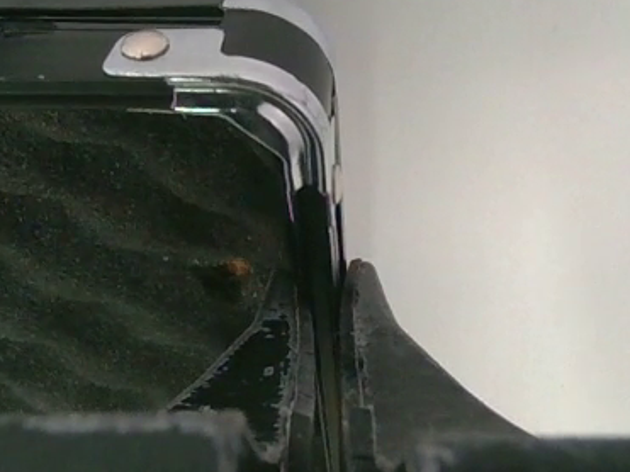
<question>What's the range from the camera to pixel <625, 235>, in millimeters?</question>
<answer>292 millimeters</answer>
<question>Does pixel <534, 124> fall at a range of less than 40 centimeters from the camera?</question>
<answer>yes</answer>
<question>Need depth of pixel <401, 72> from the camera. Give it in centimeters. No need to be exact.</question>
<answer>32 centimeters</answer>
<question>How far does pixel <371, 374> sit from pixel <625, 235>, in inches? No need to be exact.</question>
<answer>9 inches</answer>
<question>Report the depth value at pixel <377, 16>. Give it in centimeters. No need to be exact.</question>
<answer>33 centimeters</answer>
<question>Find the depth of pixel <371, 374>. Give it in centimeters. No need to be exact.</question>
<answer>9 centimeters</answer>
